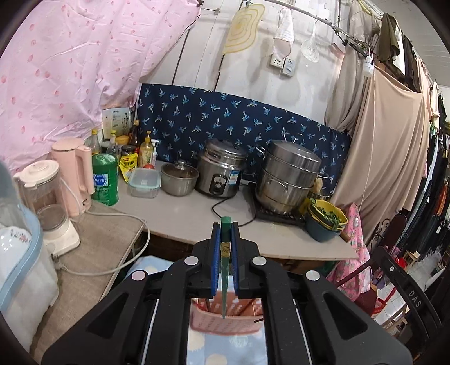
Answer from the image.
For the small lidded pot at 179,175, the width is 0.17 m.
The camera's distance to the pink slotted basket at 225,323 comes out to 0.28 m.
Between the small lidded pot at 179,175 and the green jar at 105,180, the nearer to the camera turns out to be the green jar.
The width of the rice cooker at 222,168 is 0.22 m.
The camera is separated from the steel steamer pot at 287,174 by 0.72 m.
